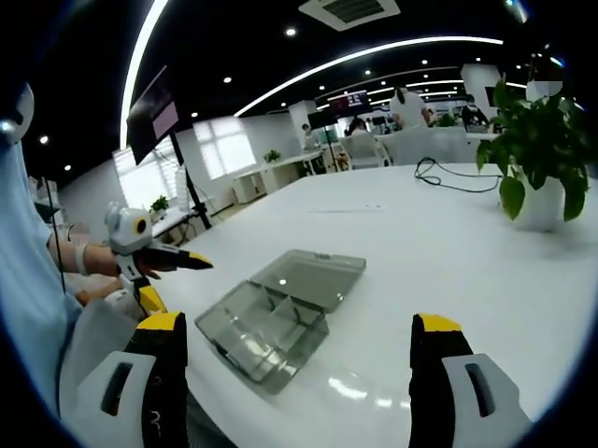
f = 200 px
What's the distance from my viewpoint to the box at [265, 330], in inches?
10.1

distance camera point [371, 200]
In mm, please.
606

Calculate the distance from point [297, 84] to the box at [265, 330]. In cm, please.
557.1

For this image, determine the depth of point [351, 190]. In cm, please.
75.9

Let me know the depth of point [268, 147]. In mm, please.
5762

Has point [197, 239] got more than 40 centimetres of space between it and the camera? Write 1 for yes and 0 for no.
1

